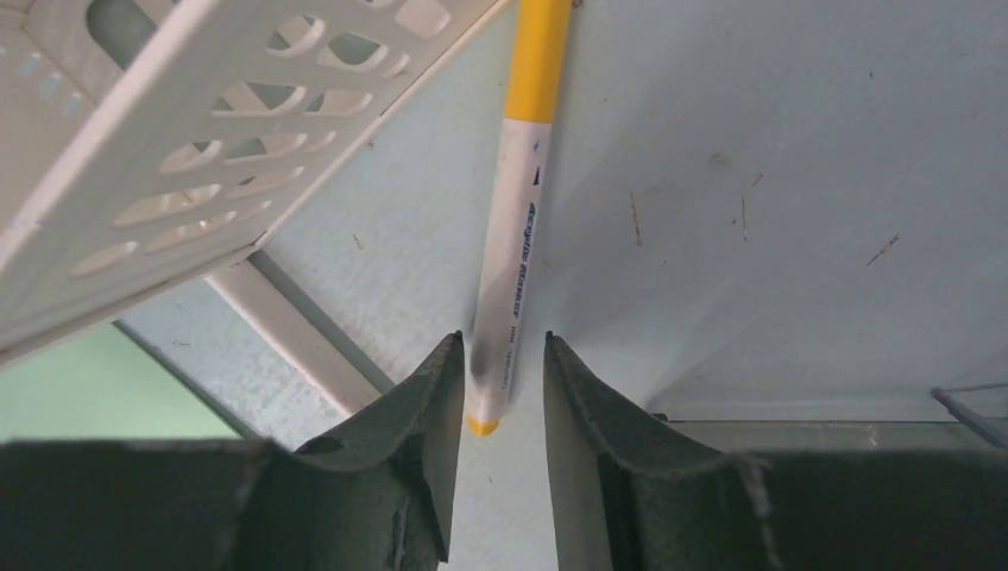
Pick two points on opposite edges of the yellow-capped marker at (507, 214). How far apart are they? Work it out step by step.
Actual size ≈ 1.3 cm
Opposite edges: (490, 212), (537, 220)
Apparent size = sqrt((537 - 490)^2 + (220 - 212)^2) = 48 px
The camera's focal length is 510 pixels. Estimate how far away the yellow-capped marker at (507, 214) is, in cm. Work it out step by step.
Distance = focal length * actual size / apparent size = 510 * 1.3 / 48 = 13.8 cm
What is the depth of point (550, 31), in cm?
11.9
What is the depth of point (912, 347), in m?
0.144
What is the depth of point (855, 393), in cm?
15.0
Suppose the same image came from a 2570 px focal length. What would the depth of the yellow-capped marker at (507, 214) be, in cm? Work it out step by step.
Distance = focal length * actual size / apparent size = 2570 * 1.3 / 48 = 69.6 cm
